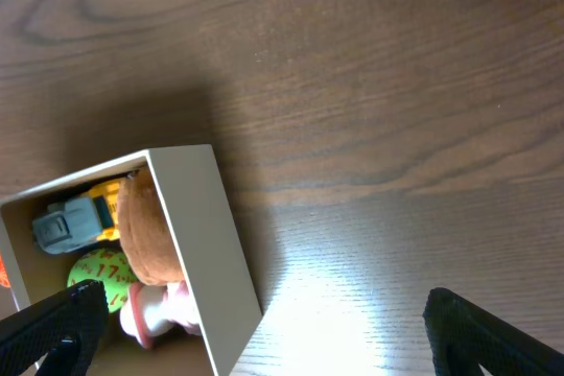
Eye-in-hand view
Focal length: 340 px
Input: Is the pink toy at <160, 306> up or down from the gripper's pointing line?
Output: Down.
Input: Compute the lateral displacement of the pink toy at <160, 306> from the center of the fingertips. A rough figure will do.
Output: Left 10 centimeters.
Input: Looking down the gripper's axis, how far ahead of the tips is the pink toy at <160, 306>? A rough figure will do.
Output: Roughly 18 centimeters.
